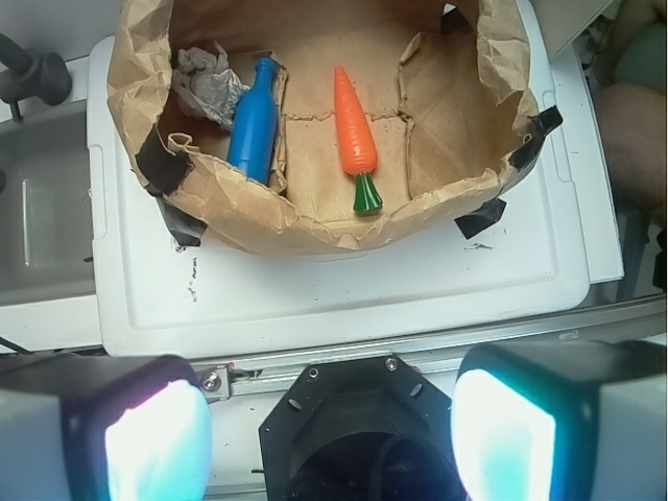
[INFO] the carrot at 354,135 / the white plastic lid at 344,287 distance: 125 mm
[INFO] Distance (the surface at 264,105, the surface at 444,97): 156 mm
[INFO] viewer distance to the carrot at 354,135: 279 mm
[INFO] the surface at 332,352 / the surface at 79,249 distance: 283 mm
